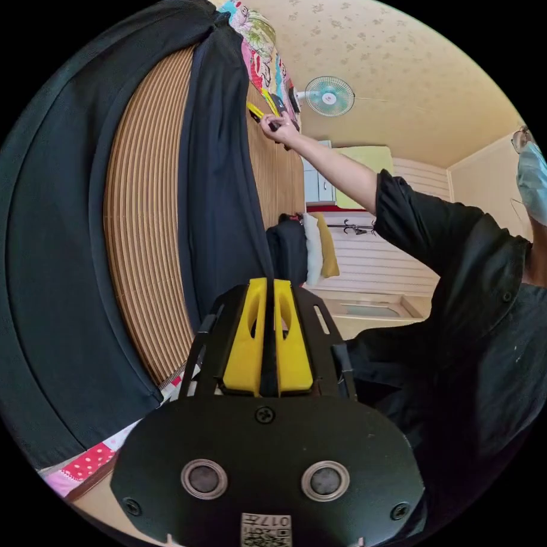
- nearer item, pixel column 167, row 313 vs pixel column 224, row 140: pixel column 167, row 313
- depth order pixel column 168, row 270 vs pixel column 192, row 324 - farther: pixel column 192, row 324
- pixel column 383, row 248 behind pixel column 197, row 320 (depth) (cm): 225.3
